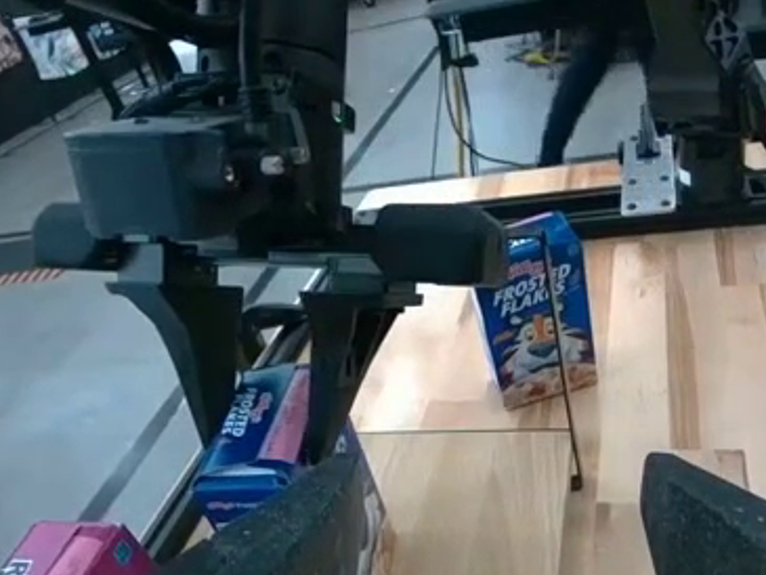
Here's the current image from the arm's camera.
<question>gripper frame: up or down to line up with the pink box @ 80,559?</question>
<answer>Down</answer>
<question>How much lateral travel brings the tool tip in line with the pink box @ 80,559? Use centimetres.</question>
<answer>13.7 centimetres to the left</answer>
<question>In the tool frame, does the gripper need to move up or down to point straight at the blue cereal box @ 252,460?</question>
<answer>Down</answer>
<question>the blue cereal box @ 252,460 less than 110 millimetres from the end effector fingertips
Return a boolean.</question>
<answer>False</answer>
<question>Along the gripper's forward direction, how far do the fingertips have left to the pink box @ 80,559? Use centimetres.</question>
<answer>10.2 centimetres</answer>
